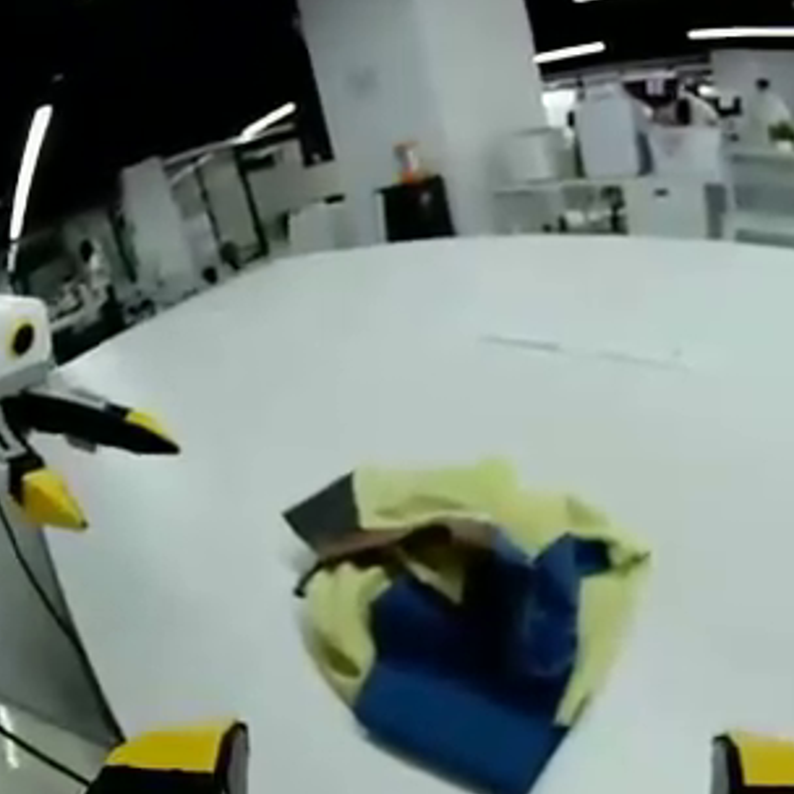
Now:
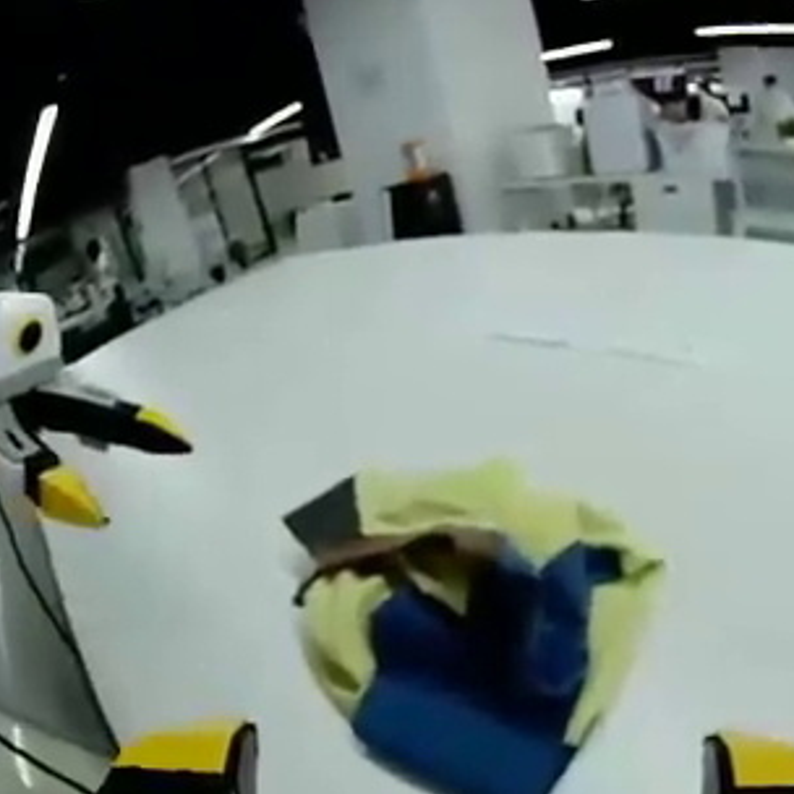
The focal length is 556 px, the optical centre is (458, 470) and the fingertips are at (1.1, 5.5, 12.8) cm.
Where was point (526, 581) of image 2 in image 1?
[520, 570]
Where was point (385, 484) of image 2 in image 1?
[383, 480]
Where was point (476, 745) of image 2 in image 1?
[472, 727]
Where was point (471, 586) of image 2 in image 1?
[466, 575]
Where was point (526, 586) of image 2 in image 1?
[519, 575]
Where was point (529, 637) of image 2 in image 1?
[521, 624]
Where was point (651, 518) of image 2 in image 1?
[639, 511]
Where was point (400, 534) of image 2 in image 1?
[398, 527]
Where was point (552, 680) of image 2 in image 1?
[543, 663]
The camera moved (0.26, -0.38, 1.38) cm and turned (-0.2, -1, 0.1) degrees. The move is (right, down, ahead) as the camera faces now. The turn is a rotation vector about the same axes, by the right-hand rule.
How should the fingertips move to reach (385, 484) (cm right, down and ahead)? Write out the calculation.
In image 1: (383, 480)
Lens distortion: small
With the camera's turn undone = (383, 480) rotated by (0.2, 1, -0.1) degrees = (393, 478)
Shift in x = 393 − 385 = 8 px, too small to triangulate
Depth ≈ 34.3 cm
Right of the camera = (x − centre x) × depth / focal length = (385 − 458) × 34.3 / 556 = -4.5 cm
Down from the camera = (y − centre y) × depth / focal length = (484 − 470) × 34.3 / 556 = 0.9 cm
From the fingertips = (right, down, depth) − fingertips = (-4.5, 0.9, 34.3) − (1.1, 5.5, 12.8) = (-5.6, -4.6, 21.5) cm
If I closed now, would that point be between the fingertips? no
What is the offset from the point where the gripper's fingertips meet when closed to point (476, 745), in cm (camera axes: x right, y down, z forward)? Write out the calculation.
In image 1: (472, 727)
Lens distortion: too large to triangulate
Depth ≈ 22.9 cm
Right of the camera ≈ 0.8 cm
Down from the camera ≈ 12.4 cm
From the fingertips = (right, down, depth) − fingertips = (0.8, 12.4, 22.9) − (1.1, 5.5, 12.8) = (-0.3, 6.9, 10.1) cm
If I closed now, would that point be between the fingertips? no
